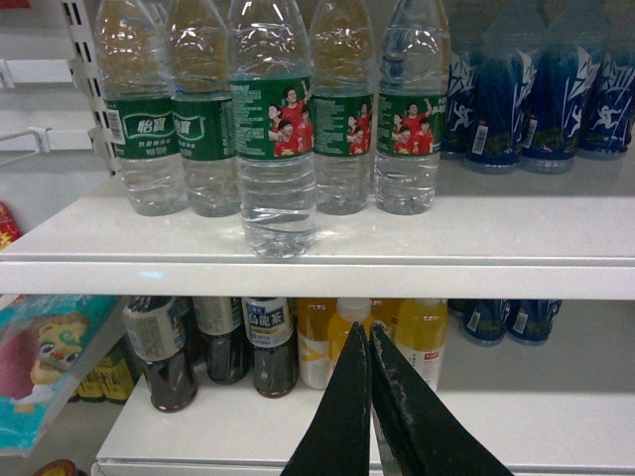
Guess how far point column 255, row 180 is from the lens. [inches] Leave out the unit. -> 11.8
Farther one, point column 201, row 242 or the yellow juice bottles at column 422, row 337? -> yellow juice bottles at column 422, row 337
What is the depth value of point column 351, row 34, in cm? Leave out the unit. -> 33.8
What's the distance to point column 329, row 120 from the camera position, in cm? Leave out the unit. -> 35.9
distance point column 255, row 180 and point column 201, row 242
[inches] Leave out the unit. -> 3.8
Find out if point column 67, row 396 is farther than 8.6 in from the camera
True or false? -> true
